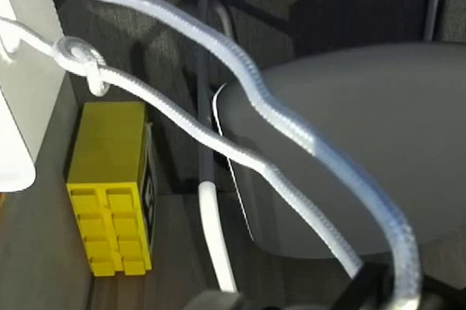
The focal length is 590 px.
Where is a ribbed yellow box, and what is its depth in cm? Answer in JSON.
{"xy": [110, 187], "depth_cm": 125.8}
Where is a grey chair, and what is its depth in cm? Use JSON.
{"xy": [417, 123], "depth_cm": 98.9}
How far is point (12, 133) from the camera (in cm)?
41.6
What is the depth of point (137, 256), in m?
1.415
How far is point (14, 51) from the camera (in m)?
0.417
